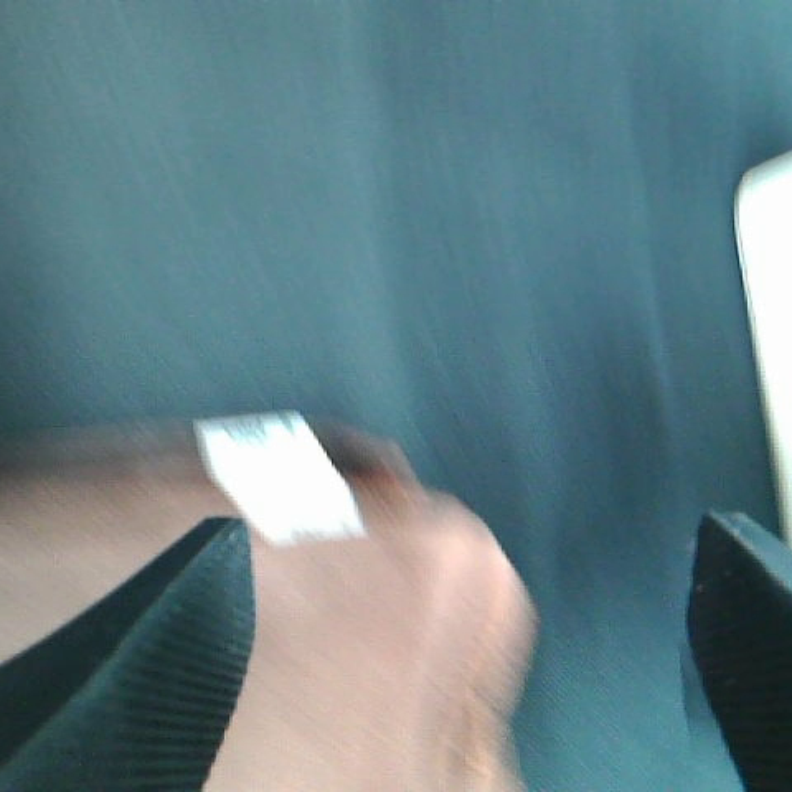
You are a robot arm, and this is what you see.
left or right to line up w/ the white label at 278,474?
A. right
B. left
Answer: B
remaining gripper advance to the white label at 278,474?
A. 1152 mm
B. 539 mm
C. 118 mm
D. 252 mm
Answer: C
